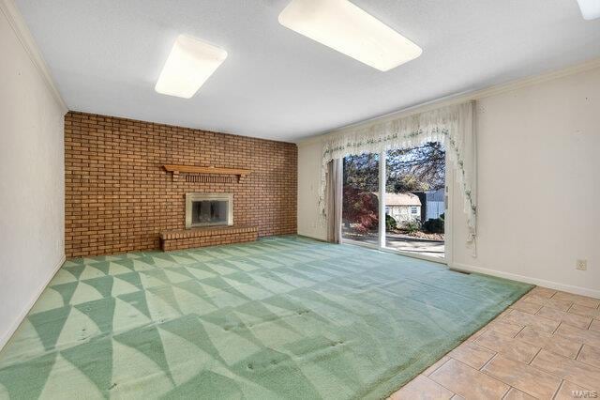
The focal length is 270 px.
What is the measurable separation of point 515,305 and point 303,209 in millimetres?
4710

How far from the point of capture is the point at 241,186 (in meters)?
6.04

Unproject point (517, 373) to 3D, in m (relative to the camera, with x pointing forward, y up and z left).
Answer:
(1.59, -1.03, -1.29)

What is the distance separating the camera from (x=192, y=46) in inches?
92.4

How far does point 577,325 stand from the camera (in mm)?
2172

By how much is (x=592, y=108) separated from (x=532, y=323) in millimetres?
2296

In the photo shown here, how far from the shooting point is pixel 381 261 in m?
4.11

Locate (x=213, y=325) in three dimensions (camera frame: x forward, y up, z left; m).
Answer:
(2.12, -0.99, 0.69)

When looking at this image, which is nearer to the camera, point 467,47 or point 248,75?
point 467,47

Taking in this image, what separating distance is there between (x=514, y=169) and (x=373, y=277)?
7.07 ft

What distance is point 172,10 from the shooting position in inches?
75.8

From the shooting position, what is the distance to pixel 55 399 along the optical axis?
136 centimetres

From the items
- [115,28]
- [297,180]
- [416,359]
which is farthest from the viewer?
[297,180]

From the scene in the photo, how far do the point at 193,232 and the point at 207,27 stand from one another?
147 inches

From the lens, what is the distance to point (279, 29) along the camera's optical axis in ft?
7.01

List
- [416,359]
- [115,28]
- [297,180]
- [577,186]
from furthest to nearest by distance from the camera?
[297,180] → [577,186] → [115,28] → [416,359]

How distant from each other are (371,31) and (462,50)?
3.31 feet

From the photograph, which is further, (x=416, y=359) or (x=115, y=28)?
(x=115, y=28)

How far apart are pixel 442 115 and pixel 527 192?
1.45m

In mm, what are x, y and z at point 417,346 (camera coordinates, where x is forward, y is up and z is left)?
(1848, -1010, -810)

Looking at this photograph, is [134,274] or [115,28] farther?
[134,274]

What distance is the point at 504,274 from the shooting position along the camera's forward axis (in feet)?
10.9

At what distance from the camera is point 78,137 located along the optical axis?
4.32 m
